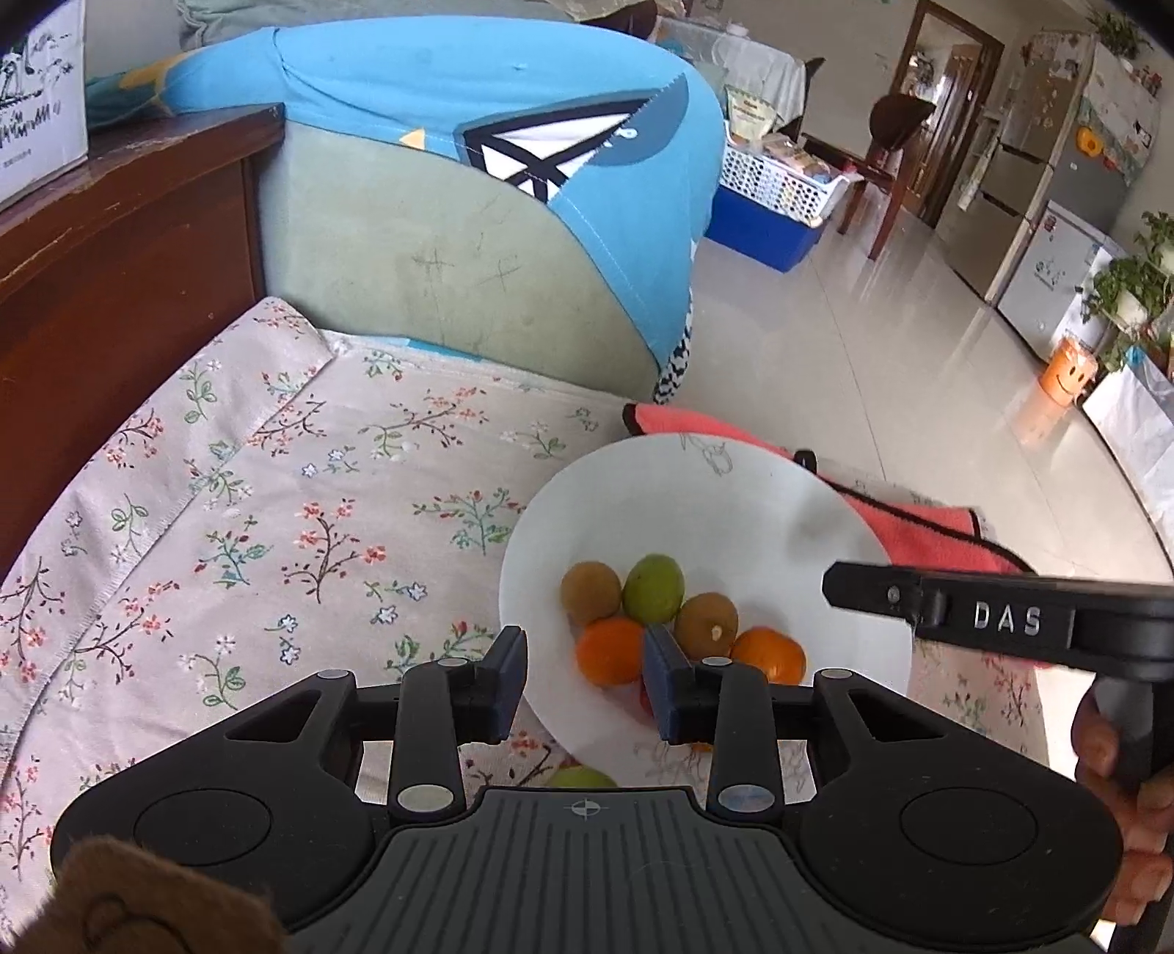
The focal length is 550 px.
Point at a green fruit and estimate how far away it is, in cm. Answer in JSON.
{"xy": [654, 591], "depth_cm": 23.4}
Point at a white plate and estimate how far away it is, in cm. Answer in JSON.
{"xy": [752, 528], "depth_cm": 29.2}
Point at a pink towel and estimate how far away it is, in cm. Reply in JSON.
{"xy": [931, 538], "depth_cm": 27.7}
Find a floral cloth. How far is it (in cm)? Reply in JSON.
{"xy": [312, 501], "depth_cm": 26.7}
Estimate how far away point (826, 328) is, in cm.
136.0
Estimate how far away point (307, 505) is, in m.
0.264
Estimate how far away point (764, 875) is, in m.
0.047
